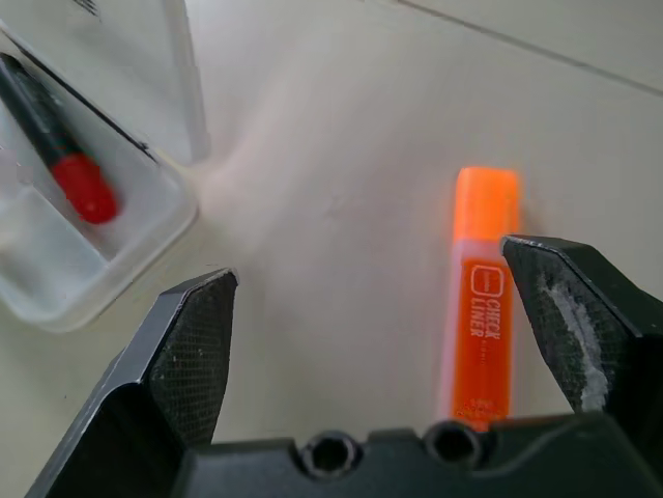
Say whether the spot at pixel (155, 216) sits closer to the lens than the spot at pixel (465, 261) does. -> no
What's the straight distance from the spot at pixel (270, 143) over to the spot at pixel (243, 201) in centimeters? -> roughly 3.5 centimetres
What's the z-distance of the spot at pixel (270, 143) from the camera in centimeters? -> roughly 20.2 centimetres
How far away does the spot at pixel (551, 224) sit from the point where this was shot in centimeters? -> roughly 18.2 centimetres
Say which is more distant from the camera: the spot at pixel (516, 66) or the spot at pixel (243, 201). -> the spot at pixel (516, 66)
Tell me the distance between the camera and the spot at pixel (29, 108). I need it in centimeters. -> roughly 19.0 centimetres
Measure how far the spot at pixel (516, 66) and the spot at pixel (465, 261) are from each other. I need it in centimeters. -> roughly 13.9 centimetres
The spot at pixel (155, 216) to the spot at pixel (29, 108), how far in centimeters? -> roughly 8.1 centimetres
